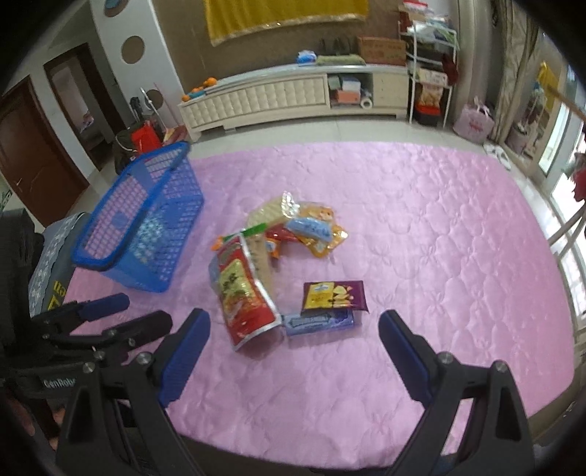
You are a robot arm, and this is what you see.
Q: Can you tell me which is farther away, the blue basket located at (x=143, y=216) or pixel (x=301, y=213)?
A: Pixel (x=301, y=213)
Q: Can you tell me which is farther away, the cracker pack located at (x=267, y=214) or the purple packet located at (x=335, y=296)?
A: The cracker pack
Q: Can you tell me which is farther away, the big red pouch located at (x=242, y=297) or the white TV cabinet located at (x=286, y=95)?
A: The white TV cabinet
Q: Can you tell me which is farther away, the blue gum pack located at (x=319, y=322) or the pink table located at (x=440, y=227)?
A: The pink table
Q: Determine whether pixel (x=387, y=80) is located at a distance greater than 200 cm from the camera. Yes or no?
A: No
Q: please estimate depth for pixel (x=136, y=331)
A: Around 9.5 cm
